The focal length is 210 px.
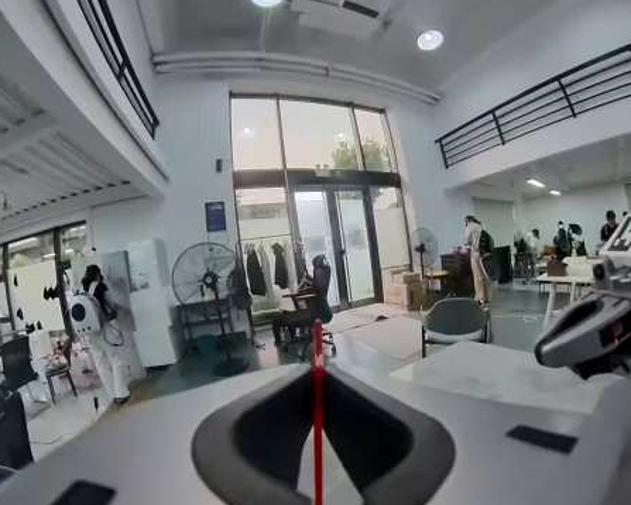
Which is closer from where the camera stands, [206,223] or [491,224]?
[206,223]

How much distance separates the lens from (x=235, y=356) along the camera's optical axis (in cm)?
245.2

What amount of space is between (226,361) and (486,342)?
8.380 feet

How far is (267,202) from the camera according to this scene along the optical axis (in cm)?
356.9

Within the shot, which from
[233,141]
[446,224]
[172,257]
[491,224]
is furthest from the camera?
[491,224]

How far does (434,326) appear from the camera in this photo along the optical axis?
4.300ft

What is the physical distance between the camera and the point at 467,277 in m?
3.671

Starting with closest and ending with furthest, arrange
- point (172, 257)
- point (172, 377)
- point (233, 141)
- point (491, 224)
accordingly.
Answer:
point (172, 377), point (172, 257), point (233, 141), point (491, 224)

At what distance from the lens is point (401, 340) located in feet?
7.568

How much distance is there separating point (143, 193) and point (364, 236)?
3914 millimetres

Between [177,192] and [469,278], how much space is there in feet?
17.708

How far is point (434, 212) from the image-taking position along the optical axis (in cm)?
439.2

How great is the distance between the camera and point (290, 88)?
3.679 metres

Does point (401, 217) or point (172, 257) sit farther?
point (401, 217)

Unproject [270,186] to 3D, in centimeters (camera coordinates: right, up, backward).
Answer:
(-77.6, 113.9, -356.6)

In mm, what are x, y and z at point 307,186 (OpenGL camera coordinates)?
(-153, 1201, -3805)

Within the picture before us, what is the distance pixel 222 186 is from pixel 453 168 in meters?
4.930

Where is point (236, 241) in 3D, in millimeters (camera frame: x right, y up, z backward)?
(-1203, 168, -3134)

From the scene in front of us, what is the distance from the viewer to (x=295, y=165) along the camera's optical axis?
3.768 metres

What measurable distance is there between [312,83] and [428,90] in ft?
9.724

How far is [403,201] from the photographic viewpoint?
447.4 cm

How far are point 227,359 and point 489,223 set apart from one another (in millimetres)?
6938

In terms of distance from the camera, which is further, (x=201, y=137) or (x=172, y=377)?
(x=201, y=137)
